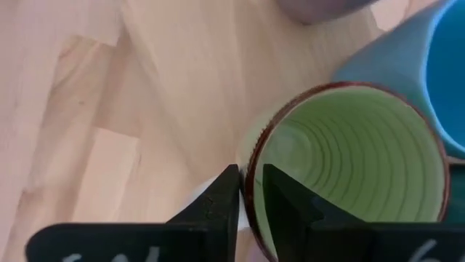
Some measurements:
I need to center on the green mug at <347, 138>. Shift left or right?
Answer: Right
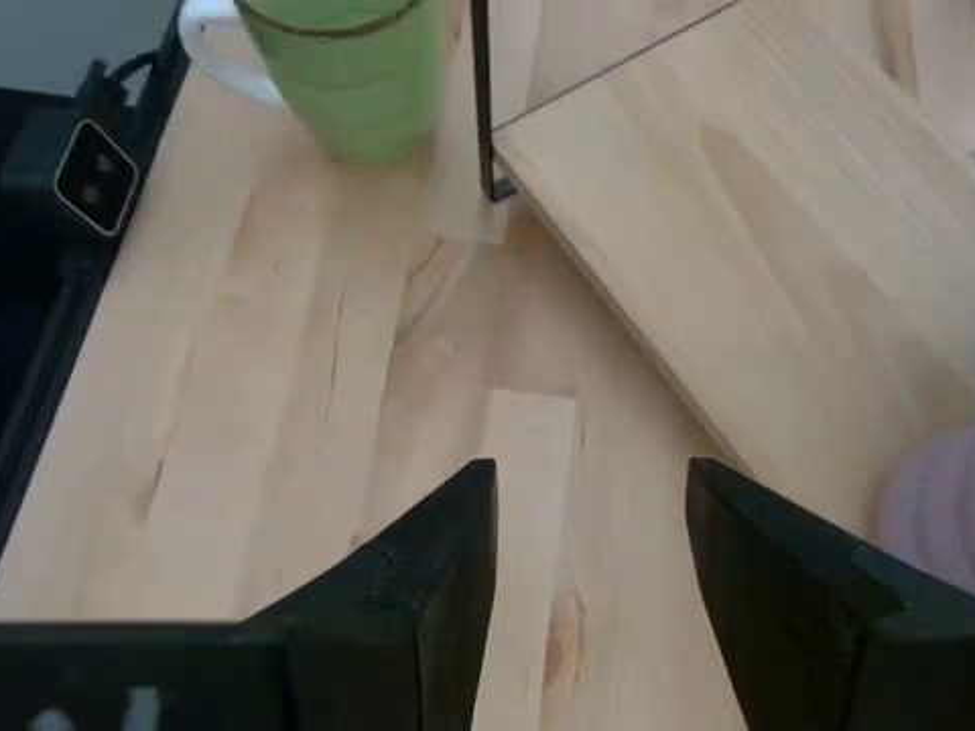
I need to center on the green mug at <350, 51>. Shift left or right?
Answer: Left
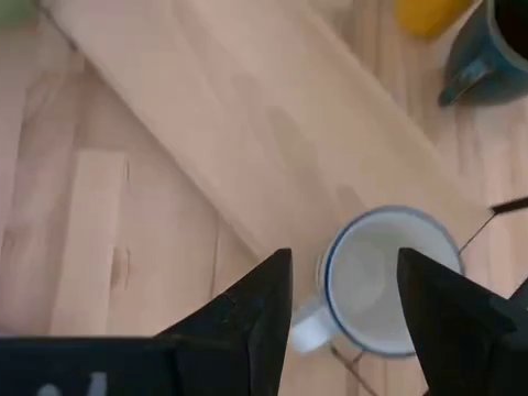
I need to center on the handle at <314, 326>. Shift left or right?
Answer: Left
